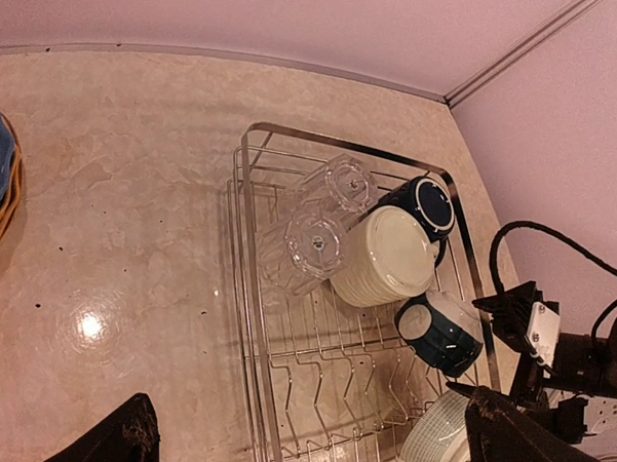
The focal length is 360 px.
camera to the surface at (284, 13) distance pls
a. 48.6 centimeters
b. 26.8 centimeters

a.

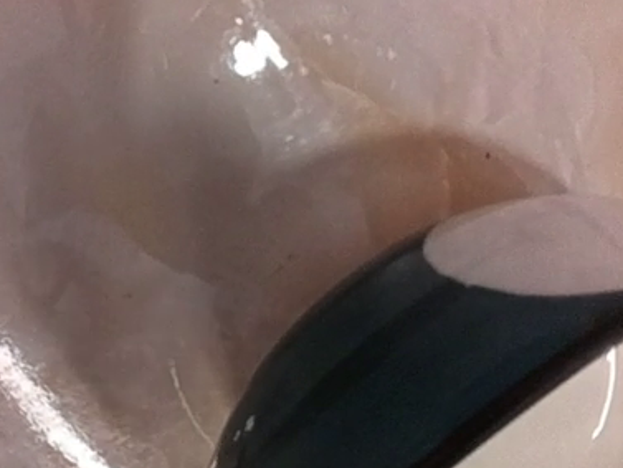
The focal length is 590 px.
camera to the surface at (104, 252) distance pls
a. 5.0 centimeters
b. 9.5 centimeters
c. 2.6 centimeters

b.

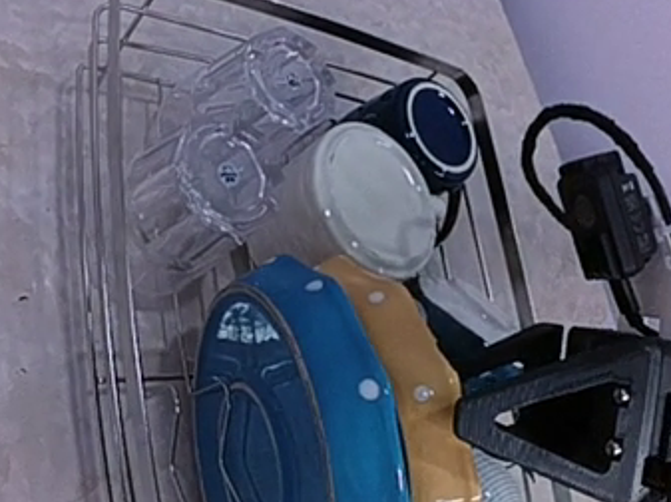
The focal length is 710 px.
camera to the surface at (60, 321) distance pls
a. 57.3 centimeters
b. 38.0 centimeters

b.

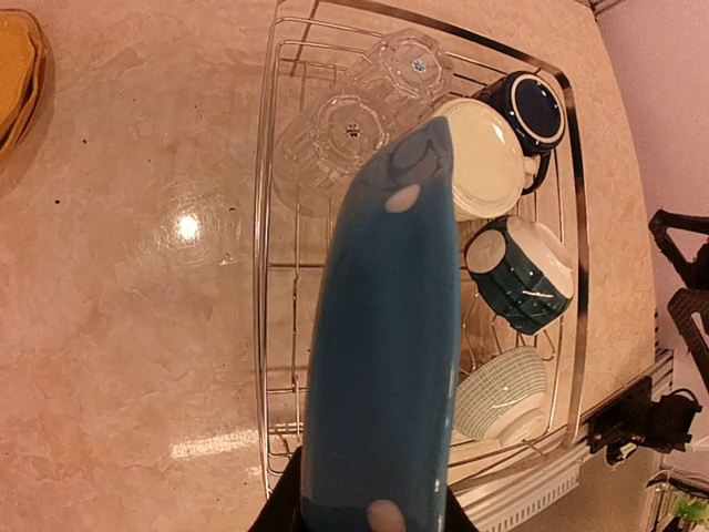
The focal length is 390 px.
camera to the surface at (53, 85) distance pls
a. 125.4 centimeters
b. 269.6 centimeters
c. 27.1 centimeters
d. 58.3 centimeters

c.

